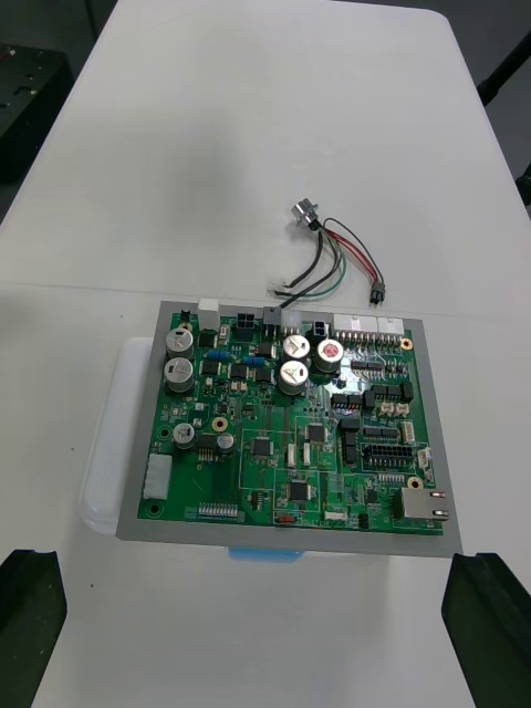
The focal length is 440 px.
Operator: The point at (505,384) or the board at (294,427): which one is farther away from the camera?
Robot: The point at (505,384).
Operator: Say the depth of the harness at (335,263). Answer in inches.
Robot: 21.3 in.
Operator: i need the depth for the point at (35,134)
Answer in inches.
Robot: 70.0 in.
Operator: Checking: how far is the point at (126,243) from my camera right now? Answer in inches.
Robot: 21.2 in.
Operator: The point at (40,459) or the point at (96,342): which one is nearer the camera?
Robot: The point at (40,459).
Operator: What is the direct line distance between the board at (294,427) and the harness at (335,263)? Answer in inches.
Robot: 12.6 in.
